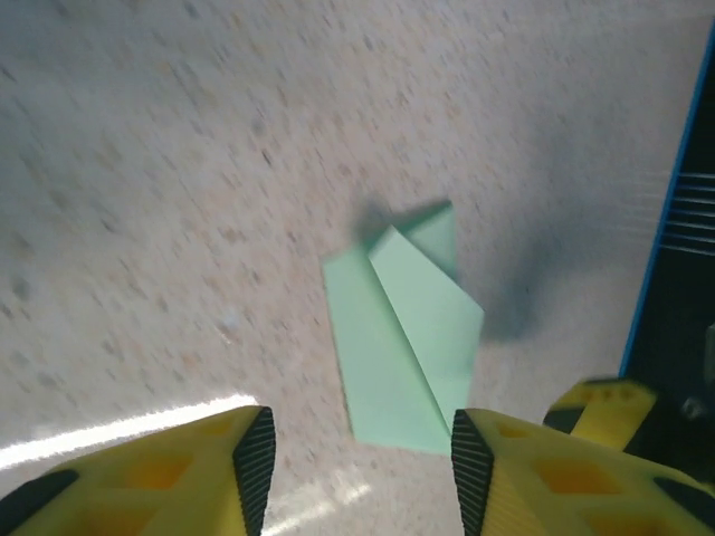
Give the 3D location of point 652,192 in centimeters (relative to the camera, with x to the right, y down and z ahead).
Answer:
(37.5, -9.5, 54.6)

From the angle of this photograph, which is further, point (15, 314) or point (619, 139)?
point (619, 139)

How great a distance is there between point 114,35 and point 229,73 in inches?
1.34

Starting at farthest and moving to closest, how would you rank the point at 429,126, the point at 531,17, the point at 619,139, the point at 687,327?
the point at 687,327 > the point at 619,139 > the point at 531,17 > the point at 429,126

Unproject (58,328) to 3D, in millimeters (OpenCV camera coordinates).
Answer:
(-85, 17, 122)

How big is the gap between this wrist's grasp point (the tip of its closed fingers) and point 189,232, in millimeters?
88

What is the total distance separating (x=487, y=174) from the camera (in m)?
0.262

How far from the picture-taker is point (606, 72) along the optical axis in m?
0.353

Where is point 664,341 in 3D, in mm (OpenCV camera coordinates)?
(480, 115, 673)

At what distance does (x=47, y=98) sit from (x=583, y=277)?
0.444m

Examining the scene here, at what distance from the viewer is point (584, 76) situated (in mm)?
328

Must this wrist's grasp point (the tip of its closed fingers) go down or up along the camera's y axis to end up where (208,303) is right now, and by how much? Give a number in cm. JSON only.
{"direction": "up", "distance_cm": 2.2}

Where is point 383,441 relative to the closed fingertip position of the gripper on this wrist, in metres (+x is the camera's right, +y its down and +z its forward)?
(0.014, 0.066, 0.155)

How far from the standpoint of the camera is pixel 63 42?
0.109 meters

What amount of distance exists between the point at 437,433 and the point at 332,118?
0.217m

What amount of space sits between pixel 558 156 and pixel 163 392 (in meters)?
0.307

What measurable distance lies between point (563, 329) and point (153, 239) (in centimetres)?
39.6

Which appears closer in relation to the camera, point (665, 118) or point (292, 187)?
point (292, 187)

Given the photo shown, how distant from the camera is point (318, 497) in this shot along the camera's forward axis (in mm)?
219

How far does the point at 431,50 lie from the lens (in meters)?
0.204

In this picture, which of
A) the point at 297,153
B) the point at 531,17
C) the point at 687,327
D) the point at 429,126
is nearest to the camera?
the point at 297,153

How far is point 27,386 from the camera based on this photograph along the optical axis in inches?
4.72

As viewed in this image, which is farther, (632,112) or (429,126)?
(632,112)

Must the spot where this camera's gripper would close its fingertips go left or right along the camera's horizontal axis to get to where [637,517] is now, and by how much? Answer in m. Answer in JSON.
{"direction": "right", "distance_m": 0.034}

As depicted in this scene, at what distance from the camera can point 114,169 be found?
12.3cm

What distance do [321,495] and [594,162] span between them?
348 millimetres

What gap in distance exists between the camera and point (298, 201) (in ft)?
0.558
